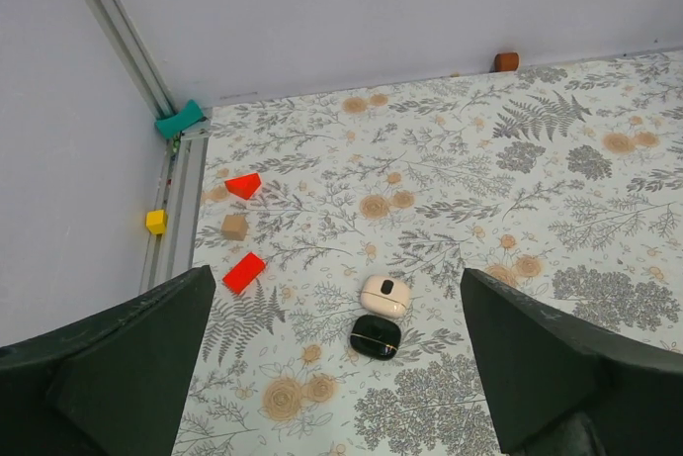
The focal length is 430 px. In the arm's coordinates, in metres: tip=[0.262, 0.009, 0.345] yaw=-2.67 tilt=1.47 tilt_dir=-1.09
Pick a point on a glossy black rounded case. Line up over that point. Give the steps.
Glossy black rounded case: pixel (375, 334)
Going straight down, the gripper lands at: (370, 428)
Gap right in the image ≈ 0.010 m
Gap up in the image ≈ 0.089 m
Image right, in the arm's axes = (cos(yaw), sin(yaw)) = (cos(-2.67), sin(-2.67)) = (-0.891, -0.454)
Image up, in the arm's axes = (-sin(yaw), cos(yaw)) = (0.454, -0.891)
Move = gap right · image right + gap up · image up = 0.010 · (-0.891, -0.454) + 0.089 · (0.454, -0.891) = (0.031, -0.084) m
New position = tip + move = (0.262, 0.009) + (0.031, -0.084) = (0.293, -0.075) m
Length of the move = √(0.031² + (-0.084)²) = 0.090 m
Lined up to begin with (within 0.02 m)? 0.090 ≥ 0.02, so no
